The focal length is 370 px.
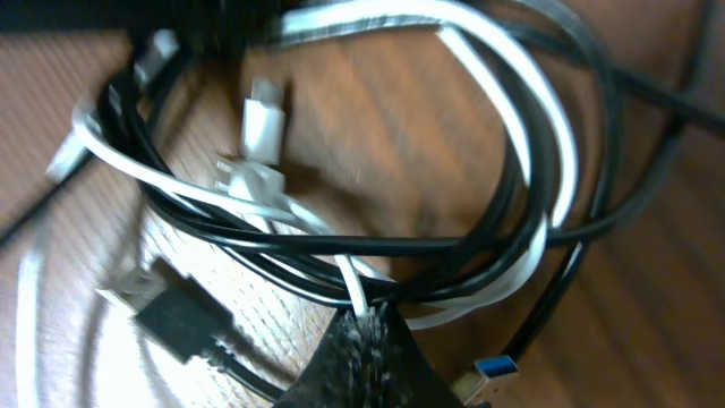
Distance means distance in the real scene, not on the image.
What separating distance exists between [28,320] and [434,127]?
15.0 centimetres

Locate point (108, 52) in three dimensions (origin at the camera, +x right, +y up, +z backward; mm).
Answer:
(-82, 49, -118)

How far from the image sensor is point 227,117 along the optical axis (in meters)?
0.115

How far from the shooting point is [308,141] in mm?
112

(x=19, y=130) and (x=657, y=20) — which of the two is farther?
(x=19, y=130)

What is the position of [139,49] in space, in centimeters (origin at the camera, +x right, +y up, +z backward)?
(-6.3, 4.4, -10.4)

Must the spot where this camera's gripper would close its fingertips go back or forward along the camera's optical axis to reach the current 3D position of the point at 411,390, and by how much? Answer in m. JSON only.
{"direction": "back", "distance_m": 0.036}

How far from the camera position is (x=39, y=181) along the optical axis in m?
0.123

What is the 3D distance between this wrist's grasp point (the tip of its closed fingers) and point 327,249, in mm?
25

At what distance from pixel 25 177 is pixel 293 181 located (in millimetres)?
94

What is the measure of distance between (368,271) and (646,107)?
0.294ft

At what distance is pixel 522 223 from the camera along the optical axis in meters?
0.096

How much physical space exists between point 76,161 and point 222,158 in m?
0.052

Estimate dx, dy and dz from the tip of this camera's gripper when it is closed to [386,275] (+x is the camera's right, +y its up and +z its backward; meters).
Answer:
(0.008, 0.013, -0.014)

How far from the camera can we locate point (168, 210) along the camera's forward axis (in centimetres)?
9.8

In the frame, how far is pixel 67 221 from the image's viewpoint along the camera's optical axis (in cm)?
12.2

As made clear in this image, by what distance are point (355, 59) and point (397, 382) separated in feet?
0.288

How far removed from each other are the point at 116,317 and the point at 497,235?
0.407 ft

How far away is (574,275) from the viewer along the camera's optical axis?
0.104m

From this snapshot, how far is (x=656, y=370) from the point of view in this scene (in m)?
0.102

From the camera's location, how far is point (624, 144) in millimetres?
102

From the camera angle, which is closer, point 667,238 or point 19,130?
point 667,238

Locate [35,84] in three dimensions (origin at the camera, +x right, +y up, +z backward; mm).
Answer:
(-108, 39, -122)

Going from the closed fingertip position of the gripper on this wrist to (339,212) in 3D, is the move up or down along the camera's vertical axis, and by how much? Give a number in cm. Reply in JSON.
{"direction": "up", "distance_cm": 3.2}
